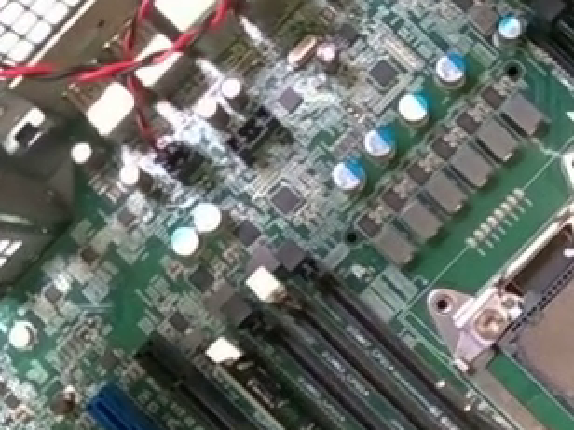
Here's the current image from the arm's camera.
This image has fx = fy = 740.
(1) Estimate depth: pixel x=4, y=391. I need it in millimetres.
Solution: 226 millimeters
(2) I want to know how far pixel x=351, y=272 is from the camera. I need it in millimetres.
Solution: 212 millimeters
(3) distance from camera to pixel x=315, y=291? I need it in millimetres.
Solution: 213 millimeters
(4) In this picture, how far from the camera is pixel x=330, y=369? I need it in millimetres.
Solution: 208 millimeters
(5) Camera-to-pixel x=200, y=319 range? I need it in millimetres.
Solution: 218 millimeters
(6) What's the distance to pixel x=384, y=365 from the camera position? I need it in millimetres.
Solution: 207 millimeters
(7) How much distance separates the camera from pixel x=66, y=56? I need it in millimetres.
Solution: 201 millimeters
